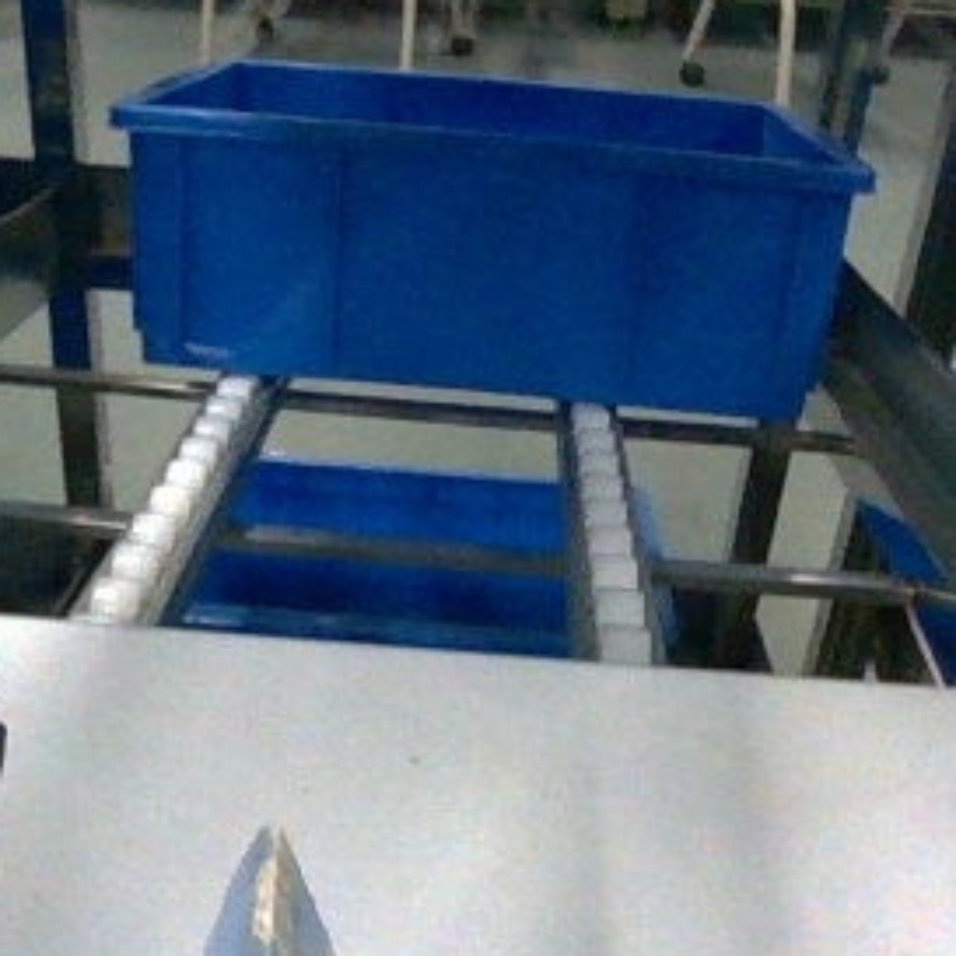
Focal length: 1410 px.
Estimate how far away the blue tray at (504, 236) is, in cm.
88.0
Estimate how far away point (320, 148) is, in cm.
85.8
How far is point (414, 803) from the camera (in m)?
0.430
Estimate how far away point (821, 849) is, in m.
0.424
